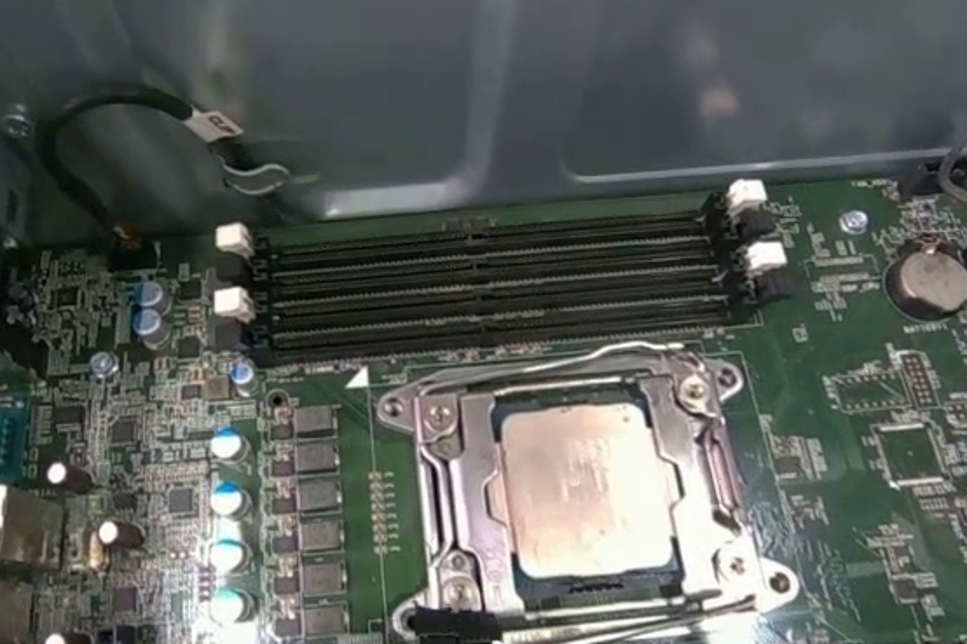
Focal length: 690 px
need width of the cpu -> Around 4.3 cm.
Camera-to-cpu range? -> Around 18.0 cm.
